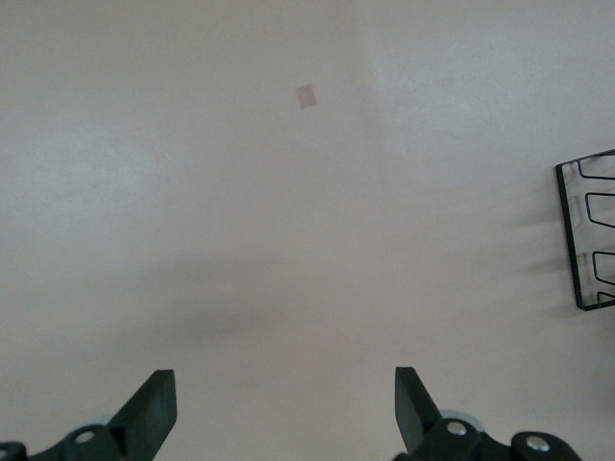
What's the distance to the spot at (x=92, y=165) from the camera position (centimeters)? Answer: approx. 54.3cm
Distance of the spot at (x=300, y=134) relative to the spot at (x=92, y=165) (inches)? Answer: approx. 12.1in
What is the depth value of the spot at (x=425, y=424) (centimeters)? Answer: approx. 11.3cm
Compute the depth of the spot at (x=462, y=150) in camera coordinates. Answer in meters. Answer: approx. 0.529m
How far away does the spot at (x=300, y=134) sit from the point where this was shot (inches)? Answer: approx. 20.9in
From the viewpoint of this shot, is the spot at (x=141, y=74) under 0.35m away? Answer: no
